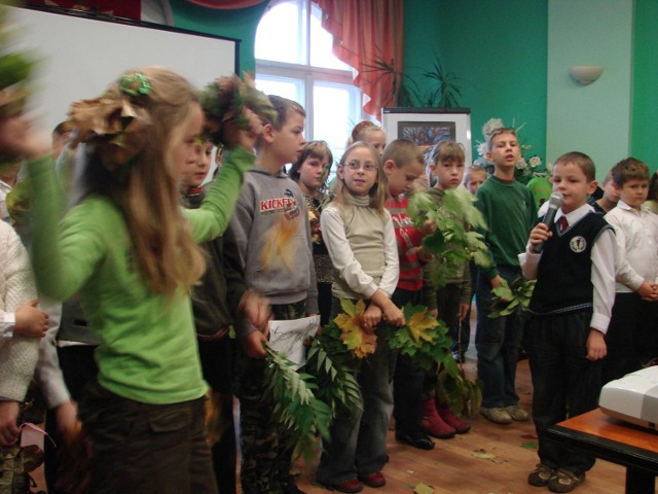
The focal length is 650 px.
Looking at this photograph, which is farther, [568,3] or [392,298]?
[568,3]

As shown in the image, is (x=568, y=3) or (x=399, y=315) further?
(x=568, y=3)

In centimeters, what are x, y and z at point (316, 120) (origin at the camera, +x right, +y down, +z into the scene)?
(-14, -140, 726)

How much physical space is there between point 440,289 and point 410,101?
4.43 metres

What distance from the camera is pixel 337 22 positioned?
22.7ft

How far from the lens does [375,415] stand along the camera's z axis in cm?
278

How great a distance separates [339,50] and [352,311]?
4.96 metres

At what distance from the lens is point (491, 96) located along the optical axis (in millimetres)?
7422

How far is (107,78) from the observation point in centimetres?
496

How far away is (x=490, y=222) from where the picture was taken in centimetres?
366

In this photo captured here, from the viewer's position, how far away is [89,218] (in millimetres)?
1195

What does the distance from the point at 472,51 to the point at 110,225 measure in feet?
23.2

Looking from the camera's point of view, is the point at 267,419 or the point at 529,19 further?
the point at 529,19

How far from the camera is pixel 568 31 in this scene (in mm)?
6684

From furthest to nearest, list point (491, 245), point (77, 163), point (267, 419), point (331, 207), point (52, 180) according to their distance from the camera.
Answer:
point (491, 245), point (331, 207), point (267, 419), point (77, 163), point (52, 180)

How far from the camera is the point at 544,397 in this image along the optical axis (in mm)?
2762

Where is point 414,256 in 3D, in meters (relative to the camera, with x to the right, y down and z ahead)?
(0.40, 0.05, 3.05)

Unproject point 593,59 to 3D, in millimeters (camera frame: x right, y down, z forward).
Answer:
(2641, -1871, 6504)

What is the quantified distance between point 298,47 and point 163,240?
6.12 m

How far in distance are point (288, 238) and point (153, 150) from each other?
1160 mm

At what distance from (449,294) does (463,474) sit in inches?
37.0

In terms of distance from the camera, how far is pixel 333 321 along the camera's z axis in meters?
2.60

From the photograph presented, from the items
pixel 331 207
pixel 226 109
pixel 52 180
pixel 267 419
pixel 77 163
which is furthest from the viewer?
pixel 331 207
